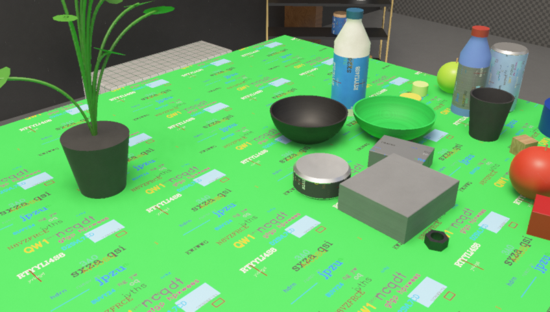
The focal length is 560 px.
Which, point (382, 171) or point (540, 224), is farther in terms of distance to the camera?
point (382, 171)

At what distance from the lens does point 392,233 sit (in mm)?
718

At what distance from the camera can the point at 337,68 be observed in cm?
101.9

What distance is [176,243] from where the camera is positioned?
2.327 feet

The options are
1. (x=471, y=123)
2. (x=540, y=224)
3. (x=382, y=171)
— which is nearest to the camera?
(x=540, y=224)

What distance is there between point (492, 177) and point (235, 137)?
0.42m

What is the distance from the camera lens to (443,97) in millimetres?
1135

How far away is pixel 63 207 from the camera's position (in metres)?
0.78

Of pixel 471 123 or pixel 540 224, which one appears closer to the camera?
pixel 540 224

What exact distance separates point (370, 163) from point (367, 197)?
158mm

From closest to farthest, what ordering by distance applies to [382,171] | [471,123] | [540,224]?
1. [540,224]
2. [382,171]
3. [471,123]

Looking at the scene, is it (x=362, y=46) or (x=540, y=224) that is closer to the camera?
(x=540, y=224)

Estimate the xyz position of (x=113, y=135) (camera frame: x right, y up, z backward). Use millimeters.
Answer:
(-226, 29, -784)

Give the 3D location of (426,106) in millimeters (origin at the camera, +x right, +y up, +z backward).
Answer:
(271, 88, -998)

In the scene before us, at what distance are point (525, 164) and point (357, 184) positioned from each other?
0.24m

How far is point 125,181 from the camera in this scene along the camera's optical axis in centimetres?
81.8

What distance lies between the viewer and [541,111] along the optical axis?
3.545 feet

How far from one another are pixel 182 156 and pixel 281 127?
16.8 centimetres

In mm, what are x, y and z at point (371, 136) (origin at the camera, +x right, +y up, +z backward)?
(169, 35, -980)

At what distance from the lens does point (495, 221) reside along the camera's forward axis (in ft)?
2.49

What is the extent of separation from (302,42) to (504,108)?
0.64 meters

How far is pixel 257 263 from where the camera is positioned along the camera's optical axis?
2.220ft

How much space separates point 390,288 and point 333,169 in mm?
218
